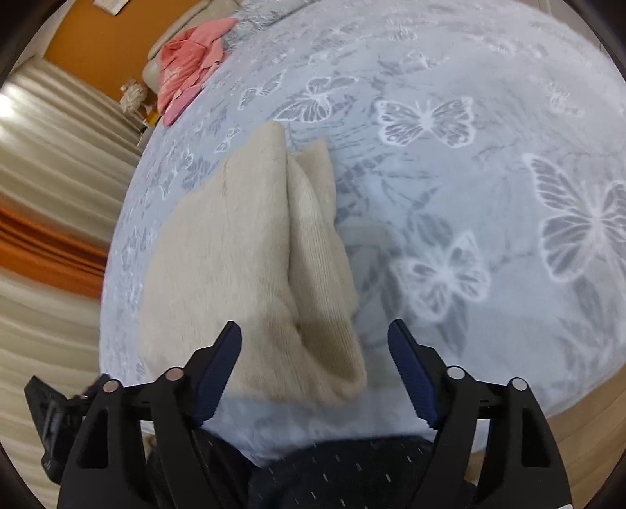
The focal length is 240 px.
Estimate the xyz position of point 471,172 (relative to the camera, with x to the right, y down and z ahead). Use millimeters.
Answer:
(129, -75, 158)

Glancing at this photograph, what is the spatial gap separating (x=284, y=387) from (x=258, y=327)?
0.04 metres

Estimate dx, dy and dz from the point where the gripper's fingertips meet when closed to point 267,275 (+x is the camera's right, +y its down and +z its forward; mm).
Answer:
(-30, -29, 24)

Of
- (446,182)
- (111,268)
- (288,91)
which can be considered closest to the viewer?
(446,182)

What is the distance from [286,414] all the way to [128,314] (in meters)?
0.46

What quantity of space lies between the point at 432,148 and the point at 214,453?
1.267 feet

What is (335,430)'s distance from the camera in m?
0.15

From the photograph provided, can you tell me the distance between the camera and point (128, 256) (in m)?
0.51

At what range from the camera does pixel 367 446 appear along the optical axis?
0.13 m

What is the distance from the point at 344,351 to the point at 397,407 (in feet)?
0.20

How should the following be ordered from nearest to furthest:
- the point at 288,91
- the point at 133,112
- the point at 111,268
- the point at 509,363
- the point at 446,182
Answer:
the point at 509,363
the point at 446,182
the point at 288,91
the point at 111,268
the point at 133,112

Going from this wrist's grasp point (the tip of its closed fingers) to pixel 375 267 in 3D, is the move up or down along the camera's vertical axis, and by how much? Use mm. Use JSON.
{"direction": "up", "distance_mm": 34}

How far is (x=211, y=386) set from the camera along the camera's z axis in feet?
0.25

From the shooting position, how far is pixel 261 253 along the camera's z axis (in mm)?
158

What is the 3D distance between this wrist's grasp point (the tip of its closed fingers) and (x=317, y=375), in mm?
32

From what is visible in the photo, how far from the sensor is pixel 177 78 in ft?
2.97

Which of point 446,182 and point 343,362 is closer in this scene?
point 343,362

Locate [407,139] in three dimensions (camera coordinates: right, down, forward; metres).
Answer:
(0.090, -0.119, 0.198)

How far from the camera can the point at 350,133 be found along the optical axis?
236 millimetres

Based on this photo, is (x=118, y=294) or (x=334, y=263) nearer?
(x=334, y=263)

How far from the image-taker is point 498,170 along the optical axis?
14.5 cm

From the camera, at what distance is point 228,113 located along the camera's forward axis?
44.8 cm

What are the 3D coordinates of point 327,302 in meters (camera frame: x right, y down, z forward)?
(0.008, 0.022, 0.143)

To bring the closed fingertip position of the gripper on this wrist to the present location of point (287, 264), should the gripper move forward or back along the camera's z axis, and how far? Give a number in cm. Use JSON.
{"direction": "forward", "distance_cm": 3.1}

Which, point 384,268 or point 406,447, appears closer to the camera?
point 406,447

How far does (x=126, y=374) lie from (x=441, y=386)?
575mm

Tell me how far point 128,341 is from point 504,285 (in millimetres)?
600
